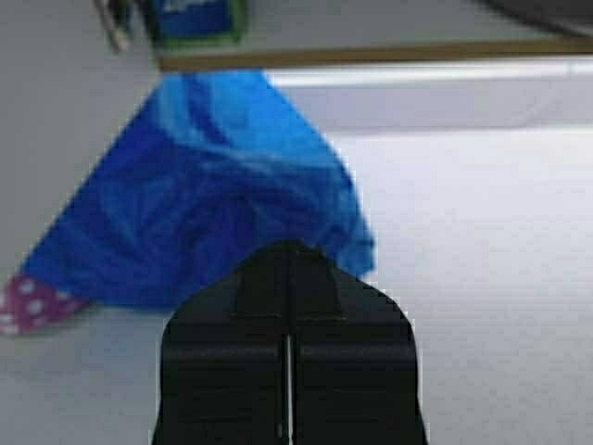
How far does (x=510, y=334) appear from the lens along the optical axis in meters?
0.677

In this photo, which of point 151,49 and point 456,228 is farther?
point 456,228

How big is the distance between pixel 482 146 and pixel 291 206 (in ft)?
1.374

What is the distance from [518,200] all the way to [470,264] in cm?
13.3

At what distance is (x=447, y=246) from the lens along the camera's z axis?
0.770 m

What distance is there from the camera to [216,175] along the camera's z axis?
1.914 feet

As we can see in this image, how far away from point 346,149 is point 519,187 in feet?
0.821

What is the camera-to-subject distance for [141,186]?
58.1cm

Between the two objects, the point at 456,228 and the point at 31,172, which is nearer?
the point at 31,172

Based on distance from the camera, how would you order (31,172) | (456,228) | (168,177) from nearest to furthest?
(31,172) < (168,177) < (456,228)

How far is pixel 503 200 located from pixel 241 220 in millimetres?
400

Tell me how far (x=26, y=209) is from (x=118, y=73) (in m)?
0.133

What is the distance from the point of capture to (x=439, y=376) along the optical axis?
0.651 metres

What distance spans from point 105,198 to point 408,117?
0.479m

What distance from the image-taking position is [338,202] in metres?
0.618

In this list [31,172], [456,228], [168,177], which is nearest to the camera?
[31,172]

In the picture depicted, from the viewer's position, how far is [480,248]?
0.762 m

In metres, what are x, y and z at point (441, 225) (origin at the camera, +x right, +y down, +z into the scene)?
(0.186, -0.019, 0.794)

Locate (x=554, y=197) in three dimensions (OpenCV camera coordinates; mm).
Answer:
(339, -56, 809)

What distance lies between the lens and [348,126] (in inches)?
35.43

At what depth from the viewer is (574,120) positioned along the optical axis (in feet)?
2.877

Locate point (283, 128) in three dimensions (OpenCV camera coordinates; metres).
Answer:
(-0.014, -0.119, 0.655)

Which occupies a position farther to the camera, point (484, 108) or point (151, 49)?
point (484, 108)
